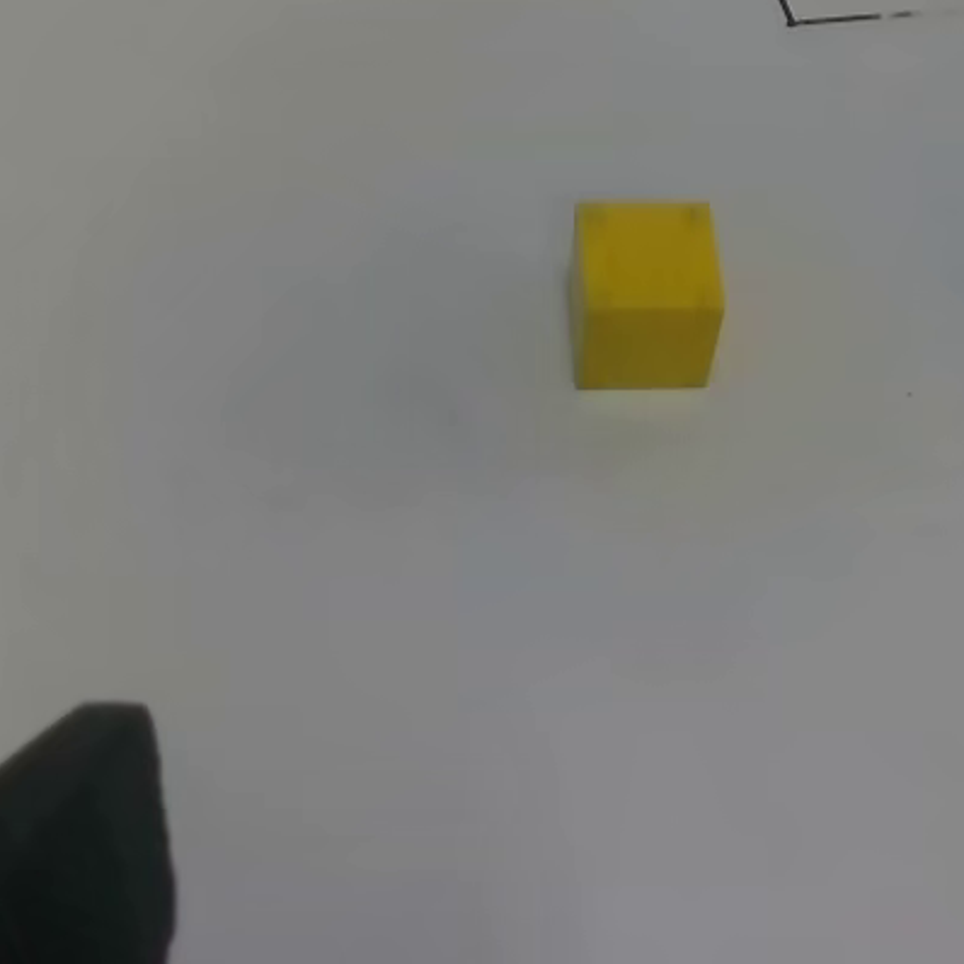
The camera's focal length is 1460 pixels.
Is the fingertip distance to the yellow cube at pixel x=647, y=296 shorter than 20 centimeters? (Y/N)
N.
